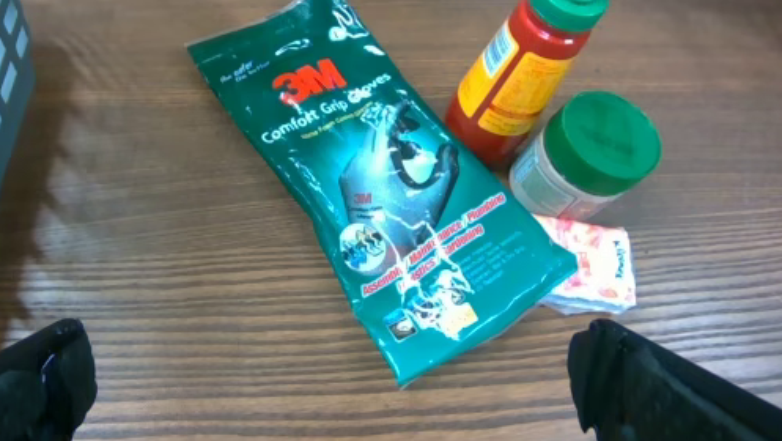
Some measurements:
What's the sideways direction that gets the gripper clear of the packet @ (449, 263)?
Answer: Left.
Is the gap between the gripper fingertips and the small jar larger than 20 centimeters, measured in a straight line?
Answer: Yep.
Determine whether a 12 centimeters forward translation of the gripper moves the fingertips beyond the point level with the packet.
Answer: Nope.
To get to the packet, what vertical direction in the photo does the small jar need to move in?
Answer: Down.
